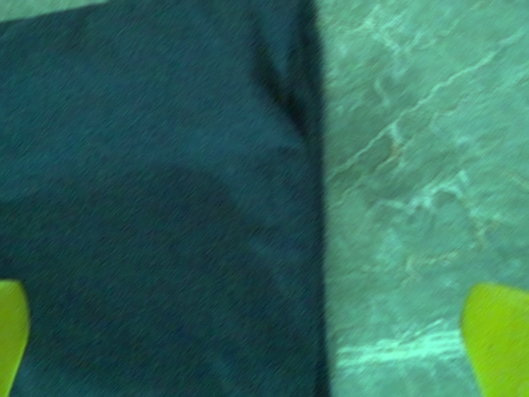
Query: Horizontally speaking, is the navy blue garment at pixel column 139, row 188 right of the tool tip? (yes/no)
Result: No.
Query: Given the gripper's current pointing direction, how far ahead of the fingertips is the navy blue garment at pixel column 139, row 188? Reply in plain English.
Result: Approximately 106 millimeters.
